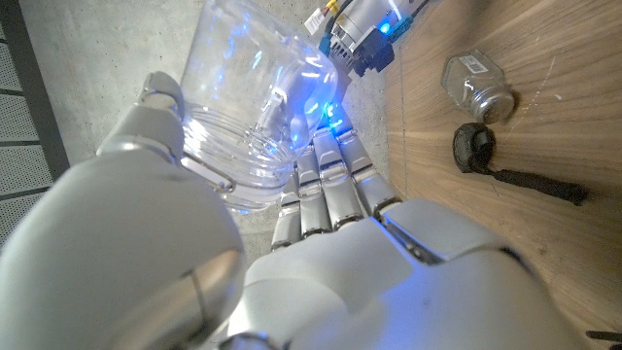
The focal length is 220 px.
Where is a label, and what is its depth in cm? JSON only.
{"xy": [473, 64], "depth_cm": 25.7}
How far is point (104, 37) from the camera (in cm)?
90.4
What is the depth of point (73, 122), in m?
0.99
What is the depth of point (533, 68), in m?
0.20
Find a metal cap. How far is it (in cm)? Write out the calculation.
Position in the image: (493, 101)
Endpoints: (487, 90), (498, 121)
Span in the image = sqrt((498 - 487)^2 + (121 - 90)^2) = 33 px
True span: about 3.4 cm
Depth = focal length * true span / span in the image = 220 * 3.4 / 33 = 22.7 cm
